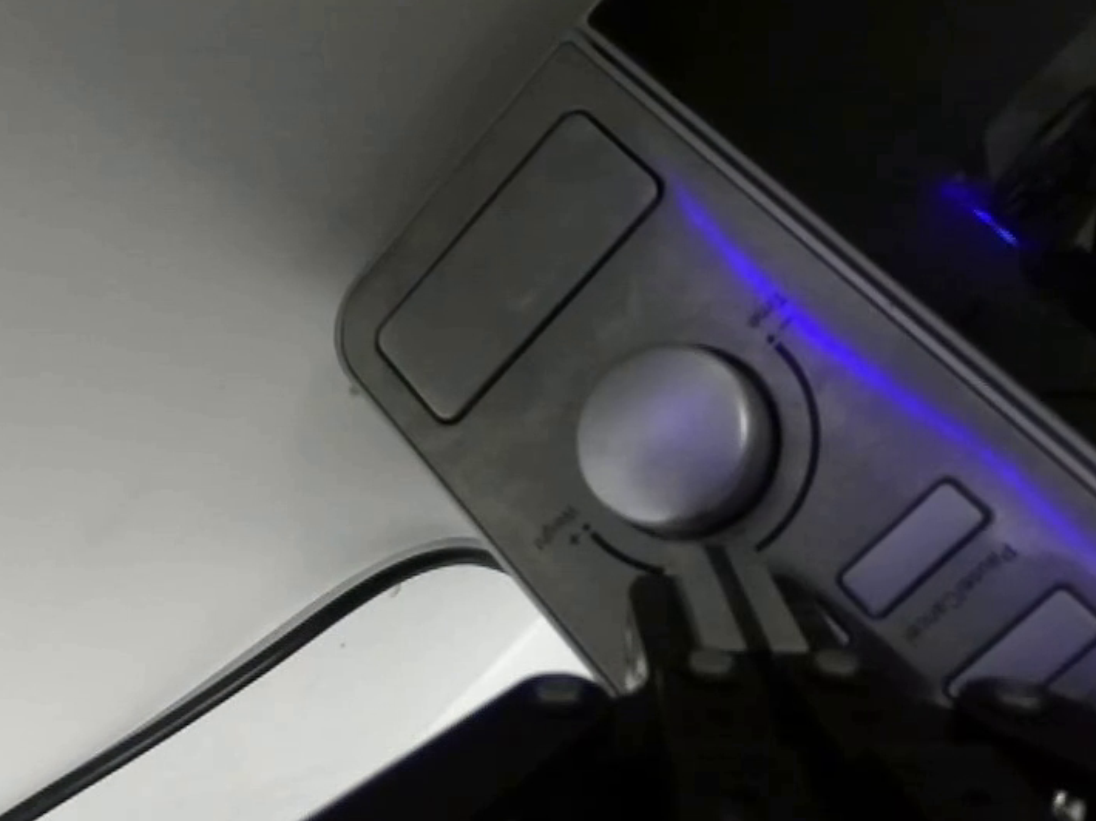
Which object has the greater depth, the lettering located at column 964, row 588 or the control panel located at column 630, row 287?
control panel
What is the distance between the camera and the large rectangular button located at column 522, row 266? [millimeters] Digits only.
196
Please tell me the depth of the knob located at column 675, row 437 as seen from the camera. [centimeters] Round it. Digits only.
17
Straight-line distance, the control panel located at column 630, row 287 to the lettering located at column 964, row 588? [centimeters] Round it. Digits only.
7
